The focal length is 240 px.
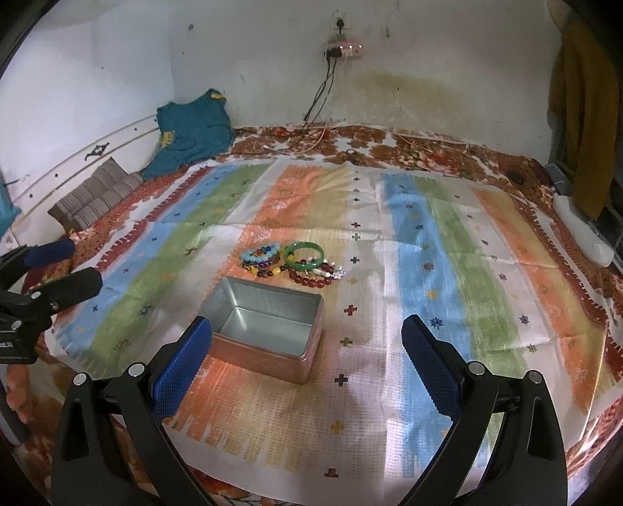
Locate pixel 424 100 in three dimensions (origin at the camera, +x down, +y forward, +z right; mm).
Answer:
(-686, 816, 505)

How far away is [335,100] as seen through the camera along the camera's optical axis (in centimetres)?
93.0

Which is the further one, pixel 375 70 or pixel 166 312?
pixel 375 70

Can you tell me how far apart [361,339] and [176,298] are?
0.292 meters

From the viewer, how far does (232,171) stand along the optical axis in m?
0.760

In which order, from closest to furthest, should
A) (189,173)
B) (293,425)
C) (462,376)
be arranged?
(462,376), (293,425), (189,173)

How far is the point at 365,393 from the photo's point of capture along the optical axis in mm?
229

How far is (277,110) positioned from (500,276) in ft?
3.708

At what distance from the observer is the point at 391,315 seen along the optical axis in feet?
1.062

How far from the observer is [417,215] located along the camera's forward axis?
528mm

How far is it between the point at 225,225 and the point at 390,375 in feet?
1.364

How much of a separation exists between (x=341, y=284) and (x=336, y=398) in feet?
0.619

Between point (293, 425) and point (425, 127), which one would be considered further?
point (425, 127)

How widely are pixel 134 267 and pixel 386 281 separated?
49.4 centimetres

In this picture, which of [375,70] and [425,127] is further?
[425,127]

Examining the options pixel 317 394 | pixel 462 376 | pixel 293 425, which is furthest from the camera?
pixel 317 394

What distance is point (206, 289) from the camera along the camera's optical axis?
362 millimetres

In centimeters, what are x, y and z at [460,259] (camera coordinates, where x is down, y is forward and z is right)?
(0.9, 41.3, 29.8)

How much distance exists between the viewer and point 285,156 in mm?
842

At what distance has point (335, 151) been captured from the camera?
0.863 metres

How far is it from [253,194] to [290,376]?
19.50 inches

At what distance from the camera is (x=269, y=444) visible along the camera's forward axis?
0.607 ft

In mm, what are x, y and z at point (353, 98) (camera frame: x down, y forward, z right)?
(-703, 903, 192)
